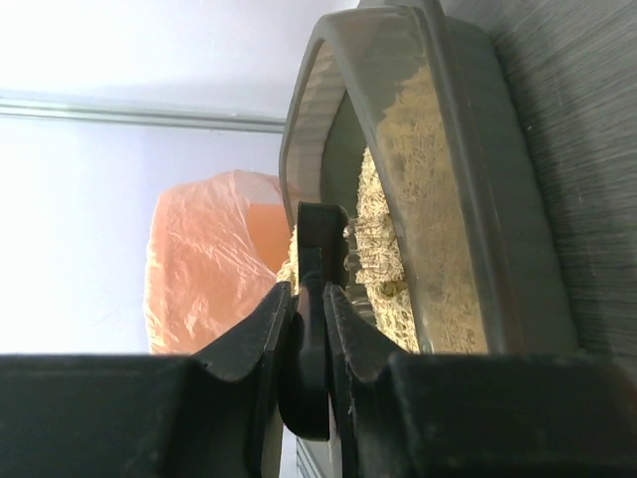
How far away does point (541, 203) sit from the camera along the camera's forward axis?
0.699 ft

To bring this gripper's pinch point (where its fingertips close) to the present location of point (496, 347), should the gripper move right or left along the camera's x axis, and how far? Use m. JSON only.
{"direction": "right", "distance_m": 0.079}

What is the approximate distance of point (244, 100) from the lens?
2.753 ft

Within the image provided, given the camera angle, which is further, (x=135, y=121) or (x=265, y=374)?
(x=135, y=121)

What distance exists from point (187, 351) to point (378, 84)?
0.336m

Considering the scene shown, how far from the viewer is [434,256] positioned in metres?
0.182

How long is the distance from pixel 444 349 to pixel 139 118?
0.882 m

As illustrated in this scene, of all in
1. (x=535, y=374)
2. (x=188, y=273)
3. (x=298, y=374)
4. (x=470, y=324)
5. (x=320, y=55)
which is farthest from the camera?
(x=188, y=273)

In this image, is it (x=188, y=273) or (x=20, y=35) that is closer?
(x=188, y=273)

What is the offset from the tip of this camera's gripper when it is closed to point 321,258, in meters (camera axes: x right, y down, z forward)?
(0.007, -0.010, 0.048)

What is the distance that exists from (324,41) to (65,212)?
2.587ft

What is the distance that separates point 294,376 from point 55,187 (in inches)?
36.33

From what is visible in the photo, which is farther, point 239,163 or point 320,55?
point 239,163

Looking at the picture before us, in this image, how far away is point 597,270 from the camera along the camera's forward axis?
187mm

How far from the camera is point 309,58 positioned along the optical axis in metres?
0.283

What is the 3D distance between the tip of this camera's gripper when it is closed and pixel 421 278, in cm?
6.1

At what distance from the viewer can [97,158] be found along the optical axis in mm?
851

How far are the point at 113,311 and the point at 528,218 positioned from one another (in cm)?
85.0

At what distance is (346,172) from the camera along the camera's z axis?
446 mm

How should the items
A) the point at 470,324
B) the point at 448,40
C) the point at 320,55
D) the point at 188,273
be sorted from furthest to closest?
the point at 188,273 → the point at 320,55 → the point at 448,40 → the point at 470,324

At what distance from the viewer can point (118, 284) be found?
844mm

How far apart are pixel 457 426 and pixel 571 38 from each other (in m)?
0.243

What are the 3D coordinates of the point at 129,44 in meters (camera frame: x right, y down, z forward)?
(-0.300, -0.326, 0.633)

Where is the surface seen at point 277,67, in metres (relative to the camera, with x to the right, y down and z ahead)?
(-0.065, -0.321, 0.710)

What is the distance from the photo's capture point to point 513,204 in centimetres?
19.8

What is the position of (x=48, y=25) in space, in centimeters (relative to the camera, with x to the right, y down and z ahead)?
(-40.1, -33.0, 58.6)

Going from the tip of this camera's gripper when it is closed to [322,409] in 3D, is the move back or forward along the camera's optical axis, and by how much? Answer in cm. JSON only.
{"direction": "back", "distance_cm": 5.4}
